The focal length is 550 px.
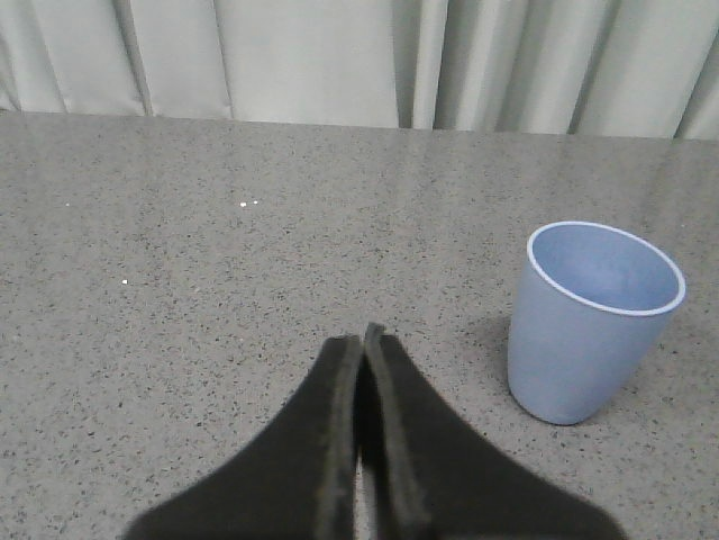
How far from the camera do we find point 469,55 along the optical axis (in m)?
0.641

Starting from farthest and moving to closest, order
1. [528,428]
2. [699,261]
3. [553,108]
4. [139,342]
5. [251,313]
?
1. [553,108]
2. [699,261]
3. [251,313]
4. [139,342]
5. [528,428]

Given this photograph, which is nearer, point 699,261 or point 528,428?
point 528,428

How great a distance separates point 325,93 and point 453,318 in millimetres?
337

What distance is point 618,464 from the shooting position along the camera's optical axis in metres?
0.313

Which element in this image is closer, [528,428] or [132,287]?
[528,428]

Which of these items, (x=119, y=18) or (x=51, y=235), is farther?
(x=119, y=18)

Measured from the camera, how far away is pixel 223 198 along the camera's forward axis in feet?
1.651

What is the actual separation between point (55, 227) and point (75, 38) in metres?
0.231

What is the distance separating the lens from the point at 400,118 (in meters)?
0.666

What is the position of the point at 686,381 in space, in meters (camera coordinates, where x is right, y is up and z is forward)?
(0.215, -0.090, 0.365)

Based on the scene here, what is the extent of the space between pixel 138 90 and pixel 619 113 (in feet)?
1.875

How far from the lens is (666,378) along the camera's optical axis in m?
0.367

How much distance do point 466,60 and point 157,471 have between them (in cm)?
53.9

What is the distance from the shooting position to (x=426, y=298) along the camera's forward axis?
413 mm

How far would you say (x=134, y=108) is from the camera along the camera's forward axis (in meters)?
0.617

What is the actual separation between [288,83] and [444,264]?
0.988 ft

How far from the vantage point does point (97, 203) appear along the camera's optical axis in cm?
48.1

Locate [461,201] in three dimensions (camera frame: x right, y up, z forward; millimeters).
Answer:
(97, 42, 531)

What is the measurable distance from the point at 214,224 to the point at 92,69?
0.258m

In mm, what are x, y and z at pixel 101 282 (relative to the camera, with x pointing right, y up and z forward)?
(-187, -27, 401)

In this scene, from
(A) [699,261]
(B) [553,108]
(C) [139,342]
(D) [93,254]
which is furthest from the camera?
(B) [553,108]

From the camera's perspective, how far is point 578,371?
0.291 m
